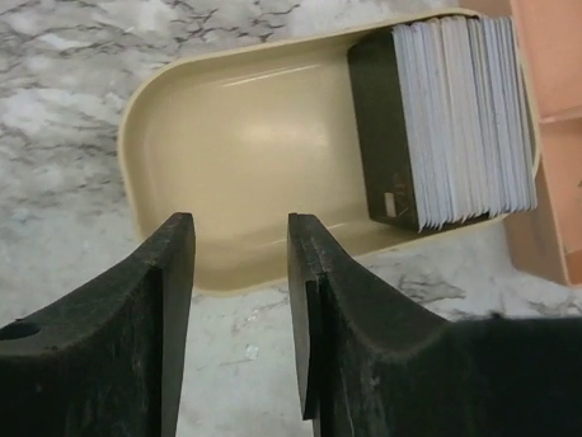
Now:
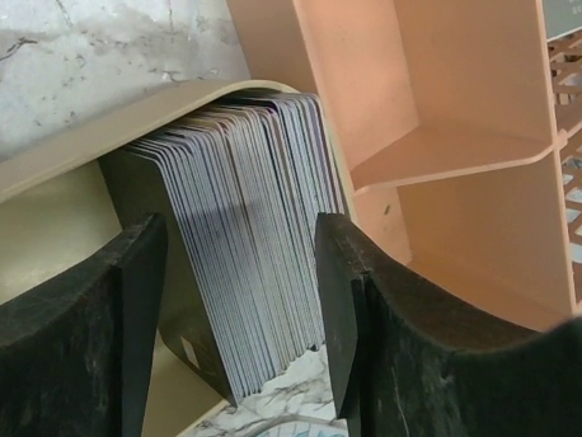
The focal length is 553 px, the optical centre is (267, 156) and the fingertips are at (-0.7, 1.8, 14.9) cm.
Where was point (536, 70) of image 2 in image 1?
out of view
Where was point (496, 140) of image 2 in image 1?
out of view
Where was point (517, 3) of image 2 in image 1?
out of view
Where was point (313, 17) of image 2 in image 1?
out of view
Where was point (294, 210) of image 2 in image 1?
[483, 89]
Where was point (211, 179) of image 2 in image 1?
[425, 50]
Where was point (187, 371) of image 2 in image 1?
[380, 225]
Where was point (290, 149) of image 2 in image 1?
[485, 46]
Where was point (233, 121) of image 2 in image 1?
[446, 20]
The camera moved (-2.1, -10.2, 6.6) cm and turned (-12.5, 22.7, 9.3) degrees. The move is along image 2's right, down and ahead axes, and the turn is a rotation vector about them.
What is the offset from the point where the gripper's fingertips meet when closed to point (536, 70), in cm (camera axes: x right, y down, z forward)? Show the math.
In image 1: out of view, so can't triangulate
Depth ≈ 19.0 cm
Right of the camera = (x − centre x) × depth / focal length = (536 − 267) × 19.0 / 553 = 9.2 cm
Down from the camera = (y − centre y) × depth / focal length = (70 − 156) × 19.0 / 553 = -3.0 cm
Offset = (right, down, depth) − fingertips = (9.2, -3.0, 19.0) − (-0.7, 1.8, 14.9) = (9.9, -4.8, 4.1) cm
Between the fingers? no
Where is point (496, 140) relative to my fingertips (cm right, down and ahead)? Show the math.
In image 1: out of view, so can't triangulate
Depth ≈ 21.3 cm
Right of the camera = (x − centre x) × depth / focal length = (496 − 267) × 21.3 / 553 = 8.8 cm
Down from the camera = (y − centre y) × depth / focal length = (140 − 156) × 21.3 / 553 = -0.6 cm
Offset = (right, down, depth) − fingertips = (8.8, -0.6, 21.3) − (-0.7, 1.8, 14.9) = (9.5, -2.4, 6.4) cm
Between the fingers? no
